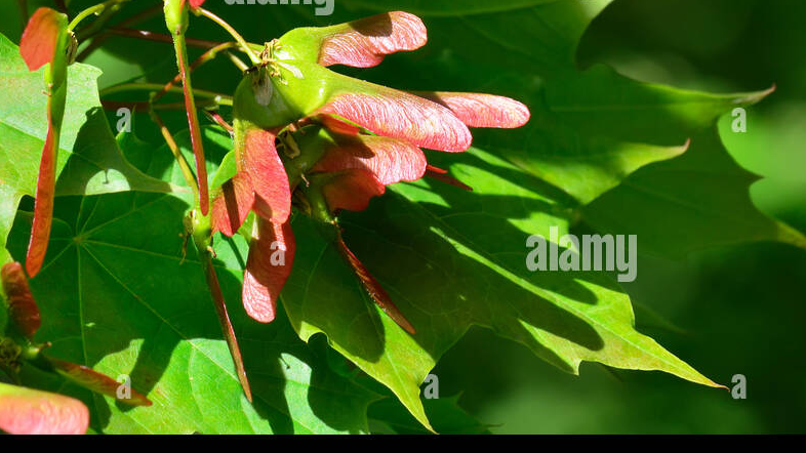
Q: Give me the direct distance from the maple seed cluster seen at (280, 85) to the green maple leaf seen at (175, 330). Use meters. Tell me briefly.
A: Estimated: 0.050 m.
